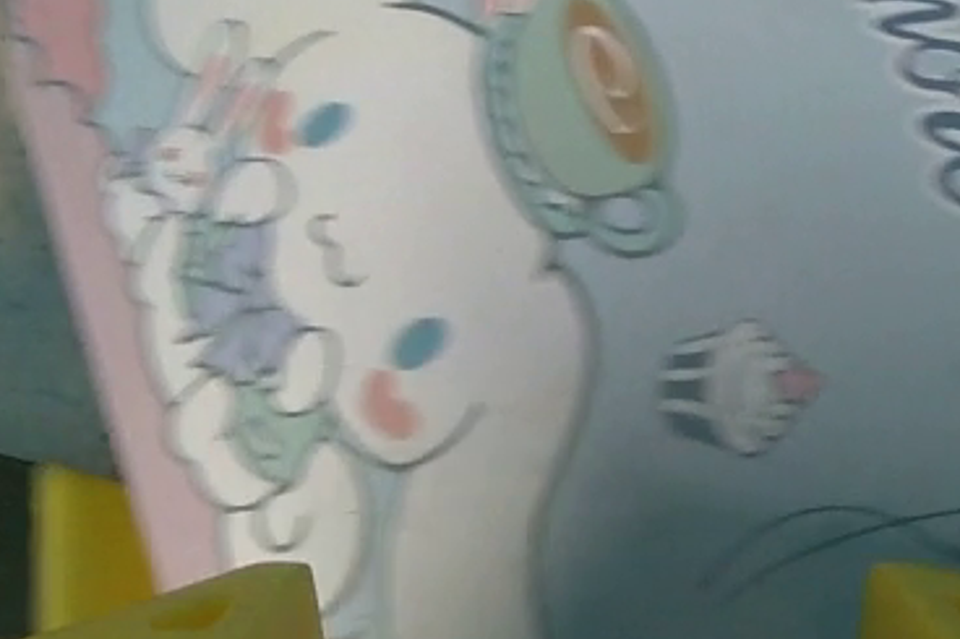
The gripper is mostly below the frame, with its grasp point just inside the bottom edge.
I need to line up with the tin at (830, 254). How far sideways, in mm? It comes to 26 mm right.
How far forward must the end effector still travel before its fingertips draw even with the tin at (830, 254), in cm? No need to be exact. The tin at (830, 254): 3 cm.
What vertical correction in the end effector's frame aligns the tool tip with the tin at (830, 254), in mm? It's 22 mm up.
